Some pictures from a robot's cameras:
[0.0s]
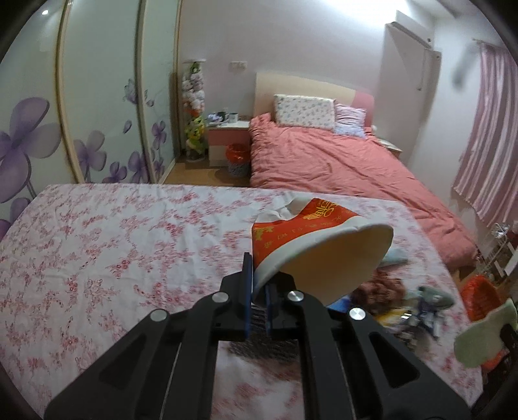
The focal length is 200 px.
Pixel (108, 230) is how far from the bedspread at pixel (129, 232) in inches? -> 2.0
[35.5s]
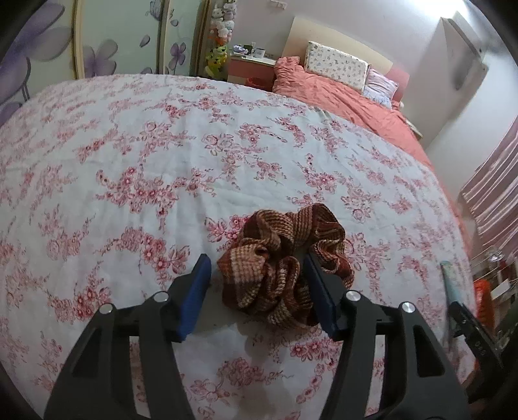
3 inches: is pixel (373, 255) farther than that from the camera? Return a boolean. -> true
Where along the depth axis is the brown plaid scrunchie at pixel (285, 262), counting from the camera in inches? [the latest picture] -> 4.1
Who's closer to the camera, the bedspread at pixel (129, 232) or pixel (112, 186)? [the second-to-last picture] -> bedspread at pixel (129, 232)
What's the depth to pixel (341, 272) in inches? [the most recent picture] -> 4.3
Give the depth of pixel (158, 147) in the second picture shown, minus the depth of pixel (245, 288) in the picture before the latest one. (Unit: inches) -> 3.4
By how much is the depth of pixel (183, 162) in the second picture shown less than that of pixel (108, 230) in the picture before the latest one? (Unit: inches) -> 5.0
